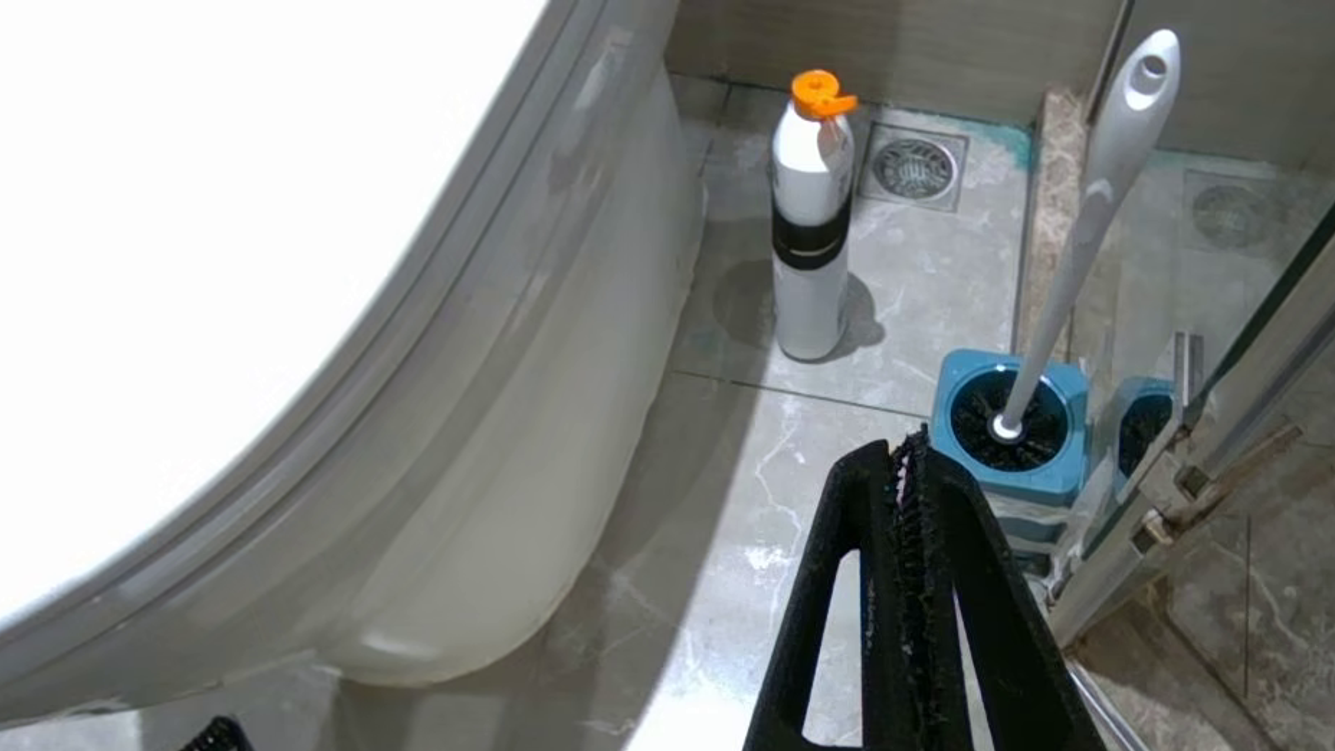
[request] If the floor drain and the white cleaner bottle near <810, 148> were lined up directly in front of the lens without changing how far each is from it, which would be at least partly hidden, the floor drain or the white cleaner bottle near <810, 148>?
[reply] the floor drain
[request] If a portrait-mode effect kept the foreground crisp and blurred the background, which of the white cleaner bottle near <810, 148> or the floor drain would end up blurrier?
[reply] the floor drain
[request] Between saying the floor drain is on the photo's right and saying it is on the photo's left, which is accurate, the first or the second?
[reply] the first
